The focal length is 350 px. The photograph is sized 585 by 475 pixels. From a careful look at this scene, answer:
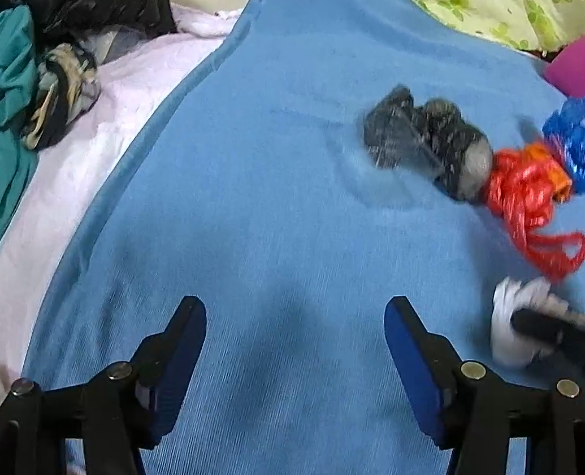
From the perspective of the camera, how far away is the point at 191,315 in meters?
0.100

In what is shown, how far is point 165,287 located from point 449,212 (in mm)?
229

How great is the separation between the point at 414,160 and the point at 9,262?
1.220ft

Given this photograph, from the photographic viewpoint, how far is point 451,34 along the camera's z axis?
0.536 meters

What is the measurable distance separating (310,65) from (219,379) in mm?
377

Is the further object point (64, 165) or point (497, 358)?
point (64, 165)

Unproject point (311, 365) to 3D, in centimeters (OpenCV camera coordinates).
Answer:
(1.1, 7.8, 19.8)

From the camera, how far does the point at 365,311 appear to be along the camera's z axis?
0.218 metres

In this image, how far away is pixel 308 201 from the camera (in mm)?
268

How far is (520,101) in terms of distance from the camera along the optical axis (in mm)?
400

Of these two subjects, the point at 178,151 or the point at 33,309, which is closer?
the point at 33,309

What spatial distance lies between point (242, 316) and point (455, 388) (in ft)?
0.523

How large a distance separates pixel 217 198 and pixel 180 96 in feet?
0.509

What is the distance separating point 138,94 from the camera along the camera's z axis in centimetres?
35.4

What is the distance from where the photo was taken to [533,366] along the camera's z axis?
0.623 ft

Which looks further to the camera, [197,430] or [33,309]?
[33,309]

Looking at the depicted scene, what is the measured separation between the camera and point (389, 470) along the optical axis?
0.528 ft

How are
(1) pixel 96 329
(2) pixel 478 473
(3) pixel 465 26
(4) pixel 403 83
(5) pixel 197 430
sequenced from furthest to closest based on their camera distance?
1. (3) pixel 465 26
2. (4) pixel 403 83
3. (1) pixel 96 329
4. (5) pixel 197 430
5. (2) pixel 478 473

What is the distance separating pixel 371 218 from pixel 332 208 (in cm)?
3.2

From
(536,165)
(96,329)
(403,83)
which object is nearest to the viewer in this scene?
(96,329)

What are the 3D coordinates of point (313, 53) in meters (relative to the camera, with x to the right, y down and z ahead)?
(0.030, -0.248, 0.421)

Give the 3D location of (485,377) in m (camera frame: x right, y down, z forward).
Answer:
(0.049, 0.037, 0.073)

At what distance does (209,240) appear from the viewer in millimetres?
243
